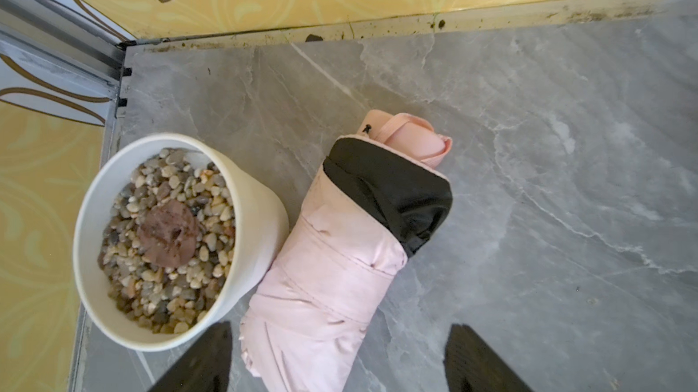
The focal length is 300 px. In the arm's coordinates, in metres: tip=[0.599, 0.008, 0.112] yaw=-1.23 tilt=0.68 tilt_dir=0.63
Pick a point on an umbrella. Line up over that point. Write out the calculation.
Umbrella: pixel (334, 265)
Spot straight below the gripper: (360, 298)
Gap right in the image: about -0.011 m
Gap up in the image: about 0.016 m
Image right, in the arm's axes = (cos(yaw), sin(yaw)) = (cos(-1.23), sin(-1.23)) = (0.334, -0.942)
Image up, in the arm's axes = (-sin(yaw), cos(yaw)) = (0.942, 0.334)
Move = gap right * image right + gap up * image up = -0.011 * (0.334, -0.942) + 0.016 * (0.942, 0.334) = (0.011, 0.016) m
Target = tip + move = (0.599, 0.008) + (0.011, 0.016) = (0.610, 0.024) m
Length of the move = sqrt(0.011^2 + 0.016^2) = 0.019 m
Lined up to begin with (within 0.02 m)? 0.019 < 0.02, so yes
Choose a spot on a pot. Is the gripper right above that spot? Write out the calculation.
Pot: pixel (263, 210)
Spot straight below the gripper: (360, 298)
Gap right in the image: about -0.049 m
Gap up in the image: about 0.042 m
Image right, in the arm's axes = (cos(yaw), sin(yaw)) = (cos(-1.23), sin(-1.23)) = (0.334, -0.942)
Image up, in the arm's axes = (-sin(yaw), cos(yaw)) = (0.942, 0.334)
Move = gap right * image right + gap up * image up = -0.049 * (0.334, -0.942) + 0.042 * (0.942, 0.334) = (0.023, 0.060) m
Target = tip + move = (0.599, 0.008) + (0.023, 0.060) = (0.622, 0.068) m
Length of the move = sqrt(0.023^2 + 0.060^2) = 0.064 m
Lined up (within 0.02 m)? 0.064 >= 0.02, so no
